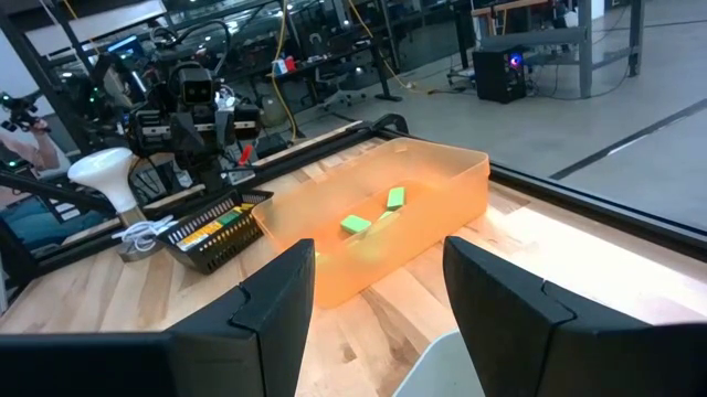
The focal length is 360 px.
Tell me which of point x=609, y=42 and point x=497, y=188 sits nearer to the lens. point x=497, y=188
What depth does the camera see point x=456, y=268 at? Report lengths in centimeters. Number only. 10.2
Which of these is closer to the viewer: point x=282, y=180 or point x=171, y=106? point x=171, y=106
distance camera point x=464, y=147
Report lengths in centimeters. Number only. 276.6
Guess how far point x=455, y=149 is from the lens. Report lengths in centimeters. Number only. 45.2
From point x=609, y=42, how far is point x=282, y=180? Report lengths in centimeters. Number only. 354.4
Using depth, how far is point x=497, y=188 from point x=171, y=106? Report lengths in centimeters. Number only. 52.3
